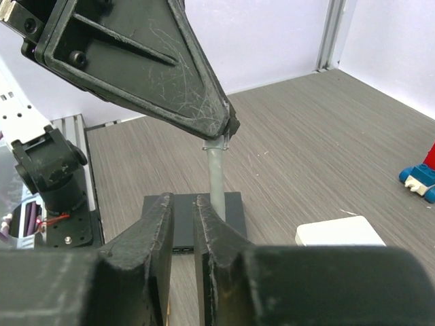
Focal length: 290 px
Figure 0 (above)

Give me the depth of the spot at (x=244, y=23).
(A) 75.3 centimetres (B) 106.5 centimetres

(A)

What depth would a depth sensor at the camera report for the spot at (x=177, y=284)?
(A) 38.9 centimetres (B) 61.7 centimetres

(A)

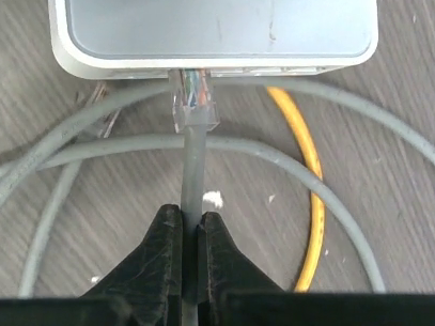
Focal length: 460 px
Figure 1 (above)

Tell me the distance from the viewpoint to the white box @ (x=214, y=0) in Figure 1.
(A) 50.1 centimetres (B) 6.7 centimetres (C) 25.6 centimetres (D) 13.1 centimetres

(D)

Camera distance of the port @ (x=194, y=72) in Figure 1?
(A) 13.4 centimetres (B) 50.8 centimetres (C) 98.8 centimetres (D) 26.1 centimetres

(A)

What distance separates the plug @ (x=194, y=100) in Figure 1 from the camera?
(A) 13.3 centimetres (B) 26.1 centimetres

(A)

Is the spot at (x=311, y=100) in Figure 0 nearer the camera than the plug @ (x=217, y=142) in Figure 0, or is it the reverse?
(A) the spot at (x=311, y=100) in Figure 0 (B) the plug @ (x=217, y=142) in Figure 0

(B)

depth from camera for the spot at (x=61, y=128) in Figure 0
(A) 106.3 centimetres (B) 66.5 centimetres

(B)

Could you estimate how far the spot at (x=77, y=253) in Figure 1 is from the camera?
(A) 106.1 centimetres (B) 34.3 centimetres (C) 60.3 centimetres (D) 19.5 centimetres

(D)

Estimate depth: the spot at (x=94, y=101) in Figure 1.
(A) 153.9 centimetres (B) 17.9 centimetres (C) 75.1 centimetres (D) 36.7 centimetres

(B)

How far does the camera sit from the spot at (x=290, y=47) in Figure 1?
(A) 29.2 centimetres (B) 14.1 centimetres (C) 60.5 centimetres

(B)

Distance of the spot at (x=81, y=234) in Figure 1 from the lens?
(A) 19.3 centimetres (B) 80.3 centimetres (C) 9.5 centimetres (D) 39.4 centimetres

(A)

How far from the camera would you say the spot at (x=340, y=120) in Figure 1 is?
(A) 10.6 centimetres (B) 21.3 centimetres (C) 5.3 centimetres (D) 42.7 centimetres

(B)

